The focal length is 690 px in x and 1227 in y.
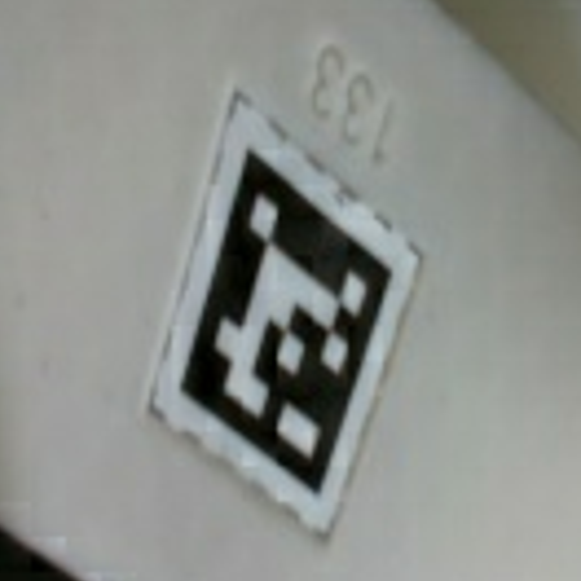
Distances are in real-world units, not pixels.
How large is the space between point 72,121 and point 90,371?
1.8 centimetres

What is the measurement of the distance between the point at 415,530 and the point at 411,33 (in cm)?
3.8

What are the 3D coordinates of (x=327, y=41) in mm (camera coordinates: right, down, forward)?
(4, -16, 81)

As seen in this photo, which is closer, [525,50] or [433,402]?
[433,402]

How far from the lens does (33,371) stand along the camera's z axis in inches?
3.51

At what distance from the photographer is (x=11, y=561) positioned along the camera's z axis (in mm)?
288

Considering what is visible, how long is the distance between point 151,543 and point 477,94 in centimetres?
5.3

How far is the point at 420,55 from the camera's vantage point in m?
0.081

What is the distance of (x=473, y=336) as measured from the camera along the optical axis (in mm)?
88

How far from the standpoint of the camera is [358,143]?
0.274 ft

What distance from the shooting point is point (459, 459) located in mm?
92

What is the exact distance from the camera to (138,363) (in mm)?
89

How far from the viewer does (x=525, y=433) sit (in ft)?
0.300

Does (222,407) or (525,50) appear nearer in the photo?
(222,407)

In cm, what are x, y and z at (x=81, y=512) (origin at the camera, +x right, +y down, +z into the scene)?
(-2.7, 1.6, 9.3)

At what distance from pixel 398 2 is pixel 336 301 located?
2.2 cm

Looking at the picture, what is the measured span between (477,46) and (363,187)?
17mm

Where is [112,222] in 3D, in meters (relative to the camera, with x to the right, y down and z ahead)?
(-0.021, -0.005, 0.086)

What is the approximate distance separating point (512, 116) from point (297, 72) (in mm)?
26

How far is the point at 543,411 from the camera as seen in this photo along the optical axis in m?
0.091
